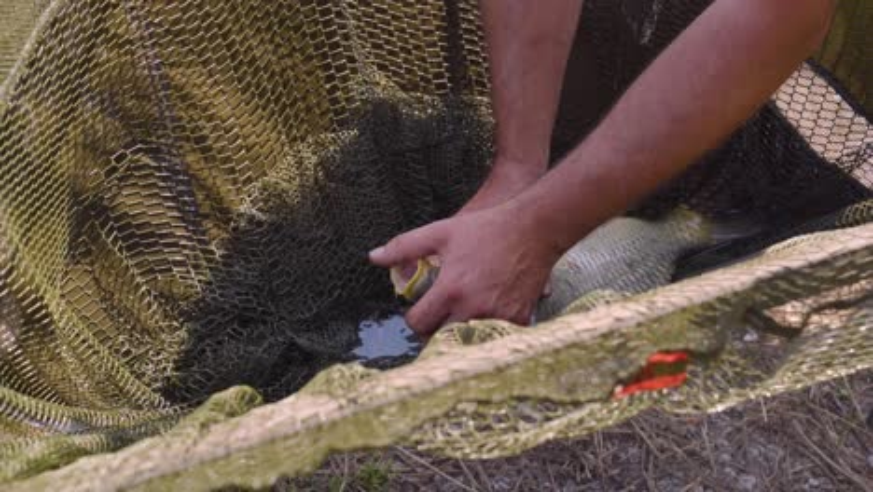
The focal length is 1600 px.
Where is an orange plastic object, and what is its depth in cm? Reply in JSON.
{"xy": [659, 373], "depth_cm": 116.0}
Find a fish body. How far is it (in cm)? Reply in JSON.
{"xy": [605, 259], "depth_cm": 165.3}
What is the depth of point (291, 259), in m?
1.788
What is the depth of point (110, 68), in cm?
163.2
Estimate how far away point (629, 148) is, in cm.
141.7
